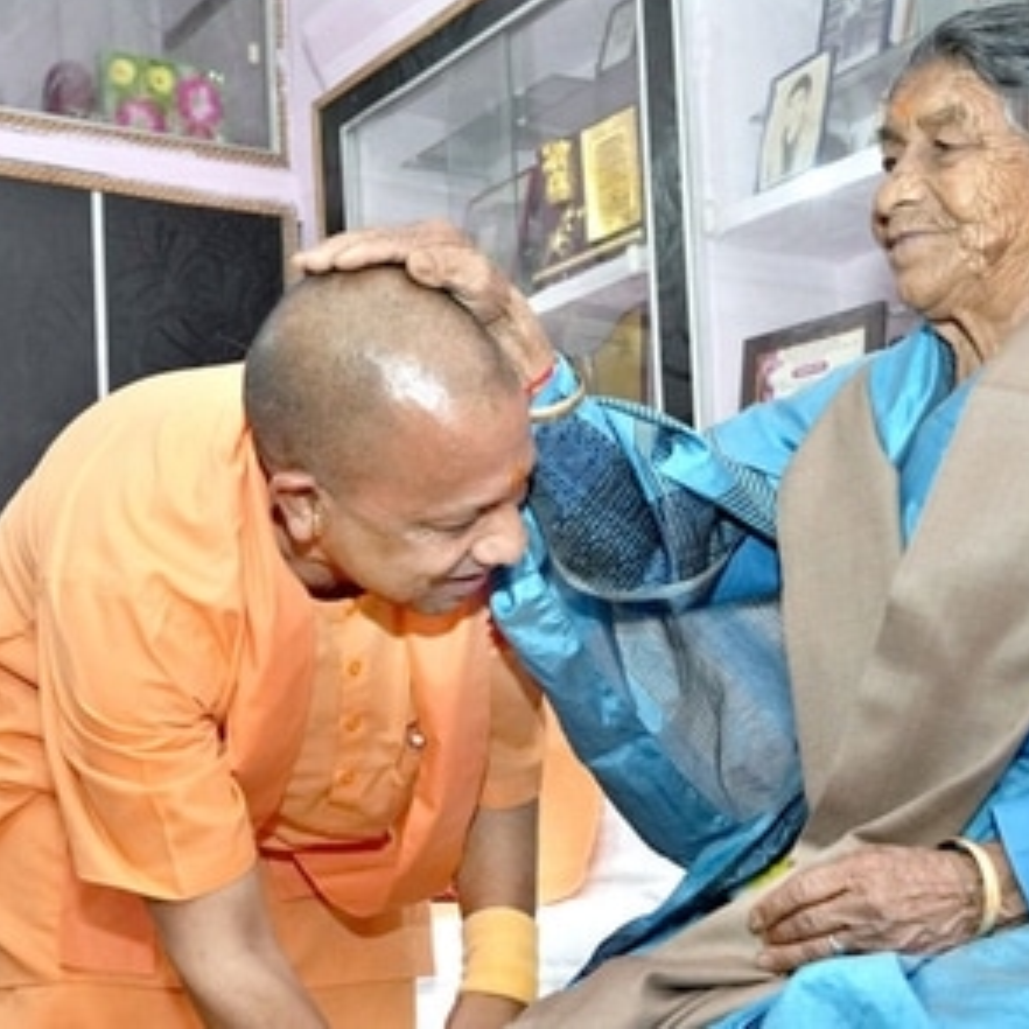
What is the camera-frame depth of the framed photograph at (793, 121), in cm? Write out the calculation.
Opposite edges: (828, 51), (760, 191)
True size across the view ≈ 24.6 cm
Apparent size = √((828 − 760)² + (191 − 51)²) = 156 px
Focal length ≈ 1890 px
Distance from the camera = focal length × true size / apparent size = 1890 × 24.6 / 156 = 298.0 cm
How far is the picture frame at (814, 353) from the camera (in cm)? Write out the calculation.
Opposite edges: (742, 374), (887, 329)
True size across the view ≈ 23.8 cm
Apparent size = √((887 − 742)² + (374 − 329)²) = 152 px
Distance from the camera = focal length × true size / apparent size = 1890 × 23.8 / 152 = 295.9 cm
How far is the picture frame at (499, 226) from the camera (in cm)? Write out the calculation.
Opposite edges: (521, 172), (520, 283)
True size across the view ≈ 22.8 cm
Apparent size = √((521 − 520)² + (283 − 172)²) = 111 px
Distance from the camera = focal length × true size / apparent size = 1890 × 22.8 / 111 = 388.2 cm
